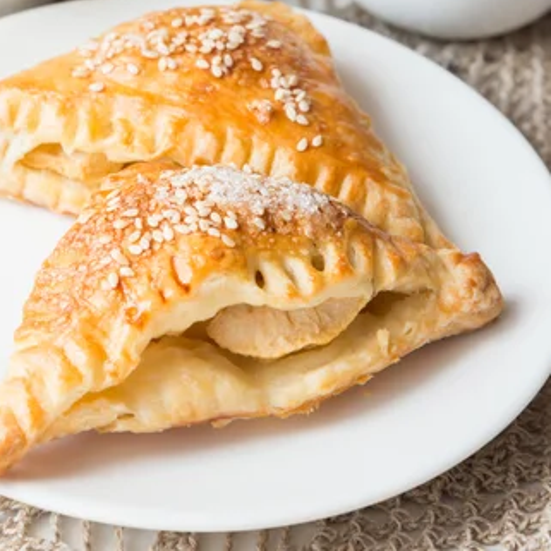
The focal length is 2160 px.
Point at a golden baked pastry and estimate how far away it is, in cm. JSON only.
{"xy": [184, 299], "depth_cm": 48.2}
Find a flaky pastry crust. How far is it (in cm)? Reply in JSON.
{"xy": [175, 114], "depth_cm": 53.5}
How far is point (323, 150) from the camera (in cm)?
53.2
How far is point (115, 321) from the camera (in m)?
0.48
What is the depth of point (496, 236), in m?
0.54
